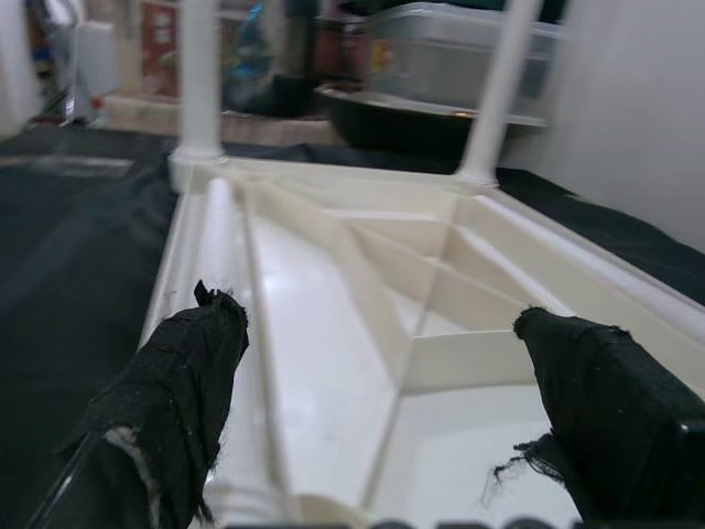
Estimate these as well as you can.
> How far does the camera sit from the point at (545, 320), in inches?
3.7 in.
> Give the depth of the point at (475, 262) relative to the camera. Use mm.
348 mm.
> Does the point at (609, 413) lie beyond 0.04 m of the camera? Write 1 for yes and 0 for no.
1
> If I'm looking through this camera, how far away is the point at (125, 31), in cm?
89.2 cm.
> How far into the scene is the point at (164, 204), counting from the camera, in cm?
41.1 cm.
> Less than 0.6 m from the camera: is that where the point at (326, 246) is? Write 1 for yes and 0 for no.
1
